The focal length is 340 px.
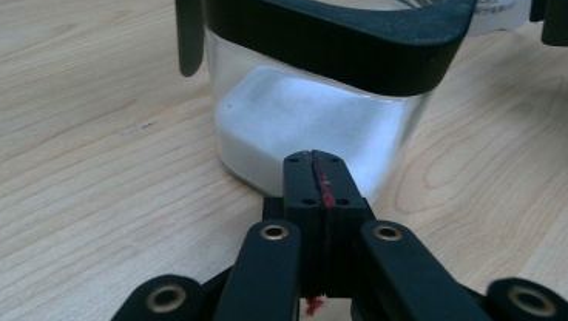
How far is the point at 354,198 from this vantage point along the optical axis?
0.086 m

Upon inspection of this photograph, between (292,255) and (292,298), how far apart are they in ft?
0.039

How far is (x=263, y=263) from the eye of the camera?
0.211ft

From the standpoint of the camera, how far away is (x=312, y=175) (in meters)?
0.106

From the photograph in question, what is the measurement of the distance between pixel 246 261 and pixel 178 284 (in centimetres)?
1.3

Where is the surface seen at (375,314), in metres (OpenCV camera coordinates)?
(0.020, 0.033, 0.072)

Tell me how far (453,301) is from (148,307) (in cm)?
5.0

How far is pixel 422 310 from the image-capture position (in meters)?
0.053

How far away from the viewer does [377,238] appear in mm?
73

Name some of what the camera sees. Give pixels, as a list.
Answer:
- jar [314, 97]

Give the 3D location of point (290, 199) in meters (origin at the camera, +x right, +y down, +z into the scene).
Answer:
(0.002, 0.010, 0.086)

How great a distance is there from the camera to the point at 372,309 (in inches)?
2.90

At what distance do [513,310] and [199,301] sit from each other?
52 millimetres

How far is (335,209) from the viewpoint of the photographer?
3.24 inches

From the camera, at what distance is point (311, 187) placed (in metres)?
0.093
